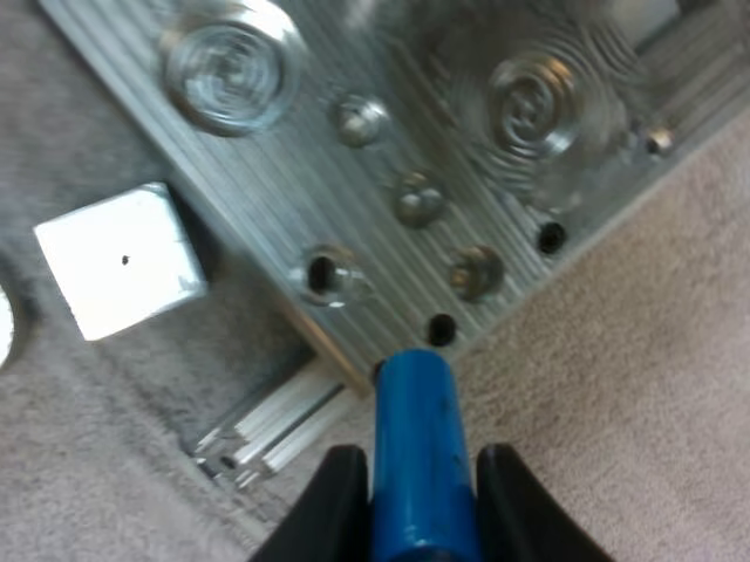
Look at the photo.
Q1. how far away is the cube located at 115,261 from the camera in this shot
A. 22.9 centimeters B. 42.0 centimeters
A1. A. 22.9 centimeters

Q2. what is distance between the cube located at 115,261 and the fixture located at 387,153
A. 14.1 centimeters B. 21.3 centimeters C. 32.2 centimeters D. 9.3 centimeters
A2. D. 9.3 centimeters

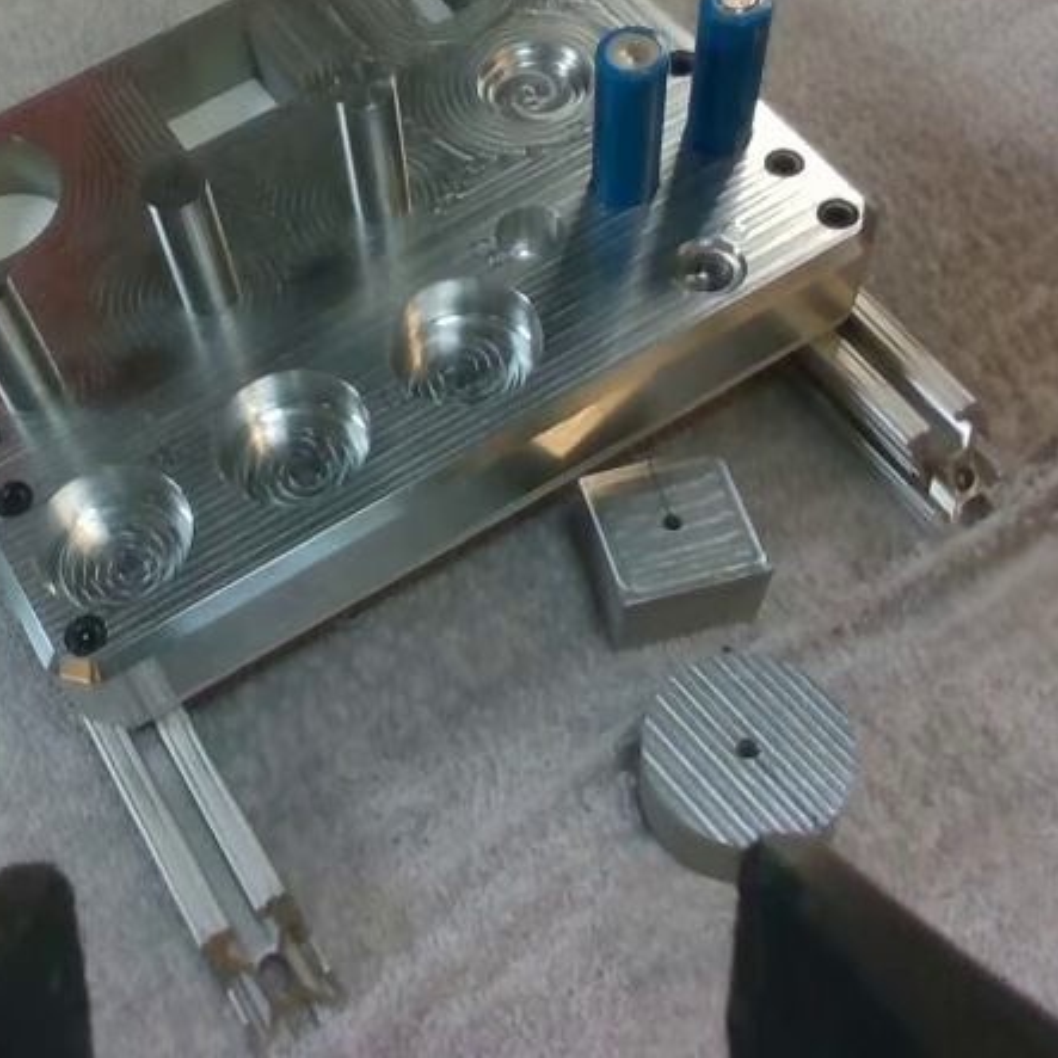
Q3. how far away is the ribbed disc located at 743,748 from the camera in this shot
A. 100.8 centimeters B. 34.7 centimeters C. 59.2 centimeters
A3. B. 34.7 centimeters

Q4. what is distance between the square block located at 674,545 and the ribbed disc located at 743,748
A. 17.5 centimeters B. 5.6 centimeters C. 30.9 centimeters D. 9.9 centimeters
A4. B. 5.6 centimeters

